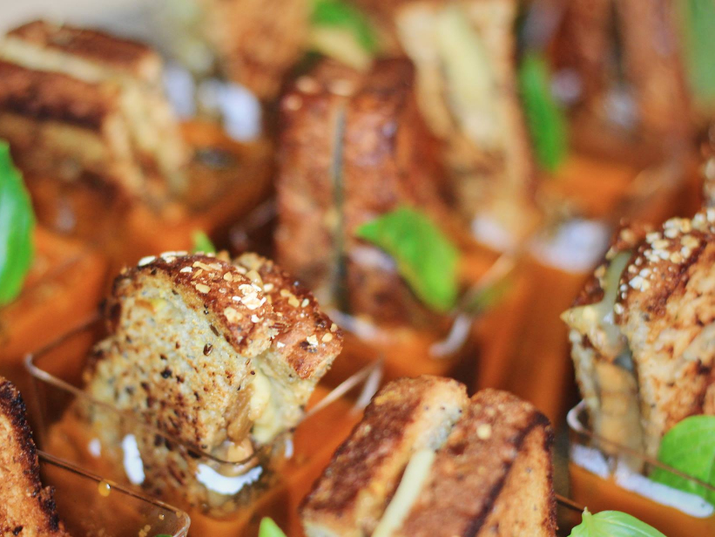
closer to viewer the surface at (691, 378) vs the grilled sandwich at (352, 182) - the surface at (691, 378)
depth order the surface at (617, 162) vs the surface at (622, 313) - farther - the surface at (617, 162)
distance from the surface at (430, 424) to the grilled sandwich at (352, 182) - 78 mm
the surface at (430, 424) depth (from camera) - 181 mm
